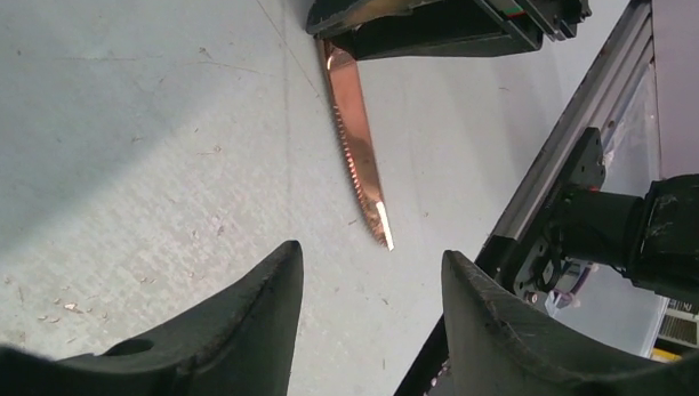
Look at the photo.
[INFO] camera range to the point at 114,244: 173 millimetres
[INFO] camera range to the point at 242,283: 113 millimetres
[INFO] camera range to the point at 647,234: 356 millimetres
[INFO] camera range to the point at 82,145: 162 millimetres
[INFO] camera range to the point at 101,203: 168 millimetres
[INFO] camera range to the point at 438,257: 316 millimetres
